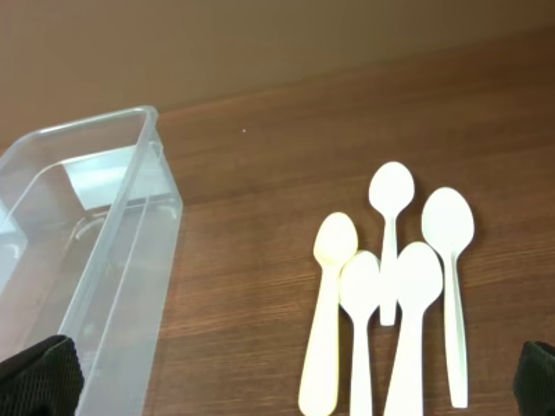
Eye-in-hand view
1. what depth is the spot at <297, 205> at
Give it in m. Tell me briefly.
Roughly 0.397 meters from the viewpoint.
2. From where this photo was taken, how far away is the spot at <118, 161>? Give it in m. Answer in a sentence.
That's 0.417 meters.
3. How far are the spot at <118, 161> and the spot at <111, 376> from each other? Give it in m. Tell me briefly.
About 0.214 meters, straight-line.
4. What is the range offset of the spot at <46, 13> behind the spot at <464, 391>? Give it in m. Tell me briefly.
Approximately 0.312 meters.
5. Estimate the true distance between the spot at <297, 205> and the spot at <181, 81>. Give it in m. Tell me briefly.
Around 0.309 meters, point to point.
6. depth of the spot at <111, 376>
Give it in m. Tell me briefly.
Approximately 0.263 meters.
7. The spot at <464, 391> and the spot at <122, 318>: distance? Give it in m. Tell me briefly.
0.207 meters or so.
8. what depth is the spot at <122, 318> at
Give it in m. Tell me briefly.
0.290 meters or so.
